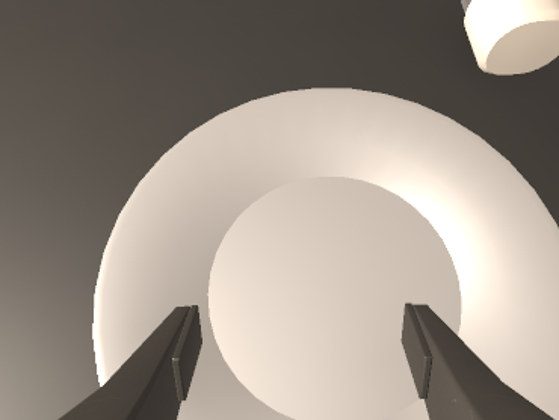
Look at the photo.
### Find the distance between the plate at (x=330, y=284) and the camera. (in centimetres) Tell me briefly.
Close to 16.3 cm.

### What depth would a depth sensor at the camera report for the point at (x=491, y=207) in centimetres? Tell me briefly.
16.4 cm from the camera.

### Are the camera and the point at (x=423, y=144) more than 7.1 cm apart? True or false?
true

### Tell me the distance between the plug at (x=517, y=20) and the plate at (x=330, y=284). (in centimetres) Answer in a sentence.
I'd say 13.1 cm.

